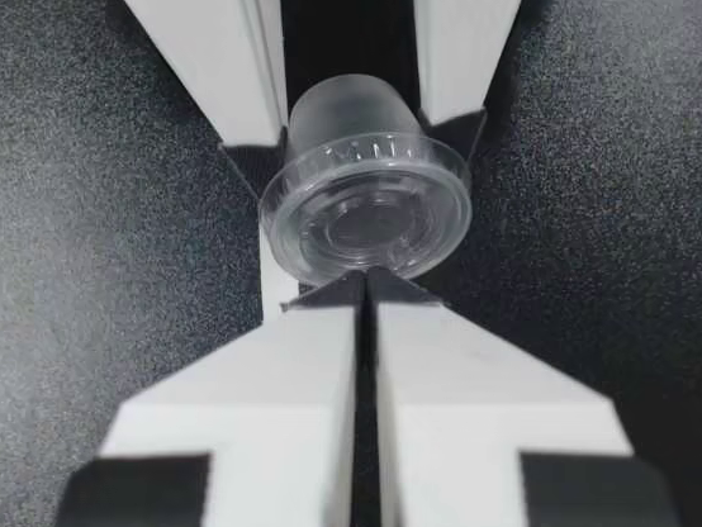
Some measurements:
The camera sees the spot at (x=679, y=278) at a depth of 188 millimetres.
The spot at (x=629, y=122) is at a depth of 195 millimetres.
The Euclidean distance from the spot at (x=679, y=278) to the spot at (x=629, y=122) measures 39 millimetres.
